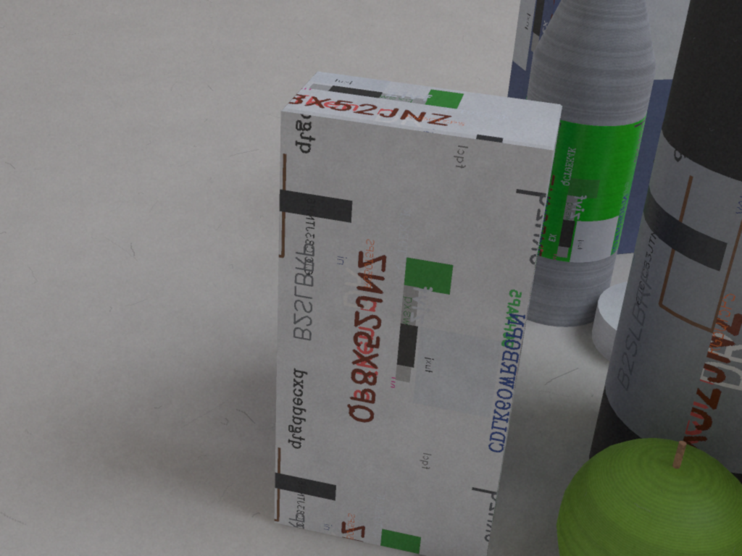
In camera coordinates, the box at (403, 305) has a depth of 12.9 in.
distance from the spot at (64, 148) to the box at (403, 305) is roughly 17.4 in
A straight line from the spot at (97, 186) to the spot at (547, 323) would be 12.1 in long.
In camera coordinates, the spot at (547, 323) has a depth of 20.9 in.
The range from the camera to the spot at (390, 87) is 12.9 in.
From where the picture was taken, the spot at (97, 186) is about 25.4 in away.
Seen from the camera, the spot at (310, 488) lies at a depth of 14.9 in.
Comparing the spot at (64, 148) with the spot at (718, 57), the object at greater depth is the spot at (64, 148).
